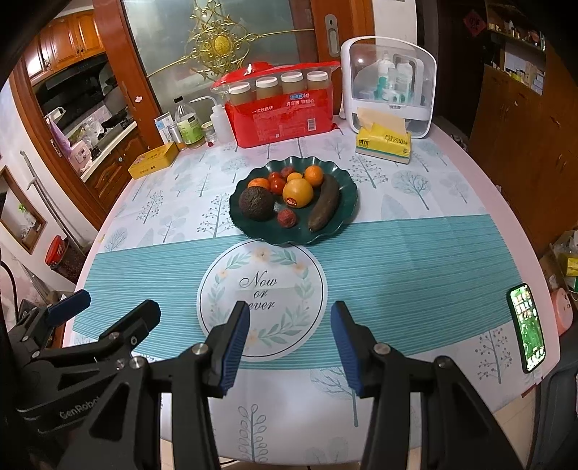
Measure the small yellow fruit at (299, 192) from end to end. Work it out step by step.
True span ≈ 5.4 cm
Edge pixels: (284, 200), (311, 186)
Span in the image = √((311 − 284)² + (200 − 186)²) = 30 px
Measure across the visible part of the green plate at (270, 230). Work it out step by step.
True span ≈ 24.1 cm
Edge pixels: (229, 201), (357, 199)
Span in the image = √((357 − 229)² + (201 − 199)²) = 128 px
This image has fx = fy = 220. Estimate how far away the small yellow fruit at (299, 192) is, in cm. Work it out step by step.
Depth = focal length × true span / span in the image = 220 × 5.4 / 30 = 39.6 cm
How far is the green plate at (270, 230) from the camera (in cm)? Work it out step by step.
Depth = focal length × true span / span in the image = 220 × 24.1 / 128 = 41.4 cm
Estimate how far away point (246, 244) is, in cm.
38.0
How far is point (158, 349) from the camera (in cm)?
28.5
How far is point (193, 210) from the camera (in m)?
0.46
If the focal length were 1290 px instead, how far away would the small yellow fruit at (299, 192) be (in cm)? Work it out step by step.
Depth = focal length × true span / span in the image = 1290 × 5.4 / 30 = 232.2 cm
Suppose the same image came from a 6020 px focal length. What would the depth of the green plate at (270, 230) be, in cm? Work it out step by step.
Depth = focal length × true span / span in the image = 6020 × 24.1 / 128 = 1133.5 cm
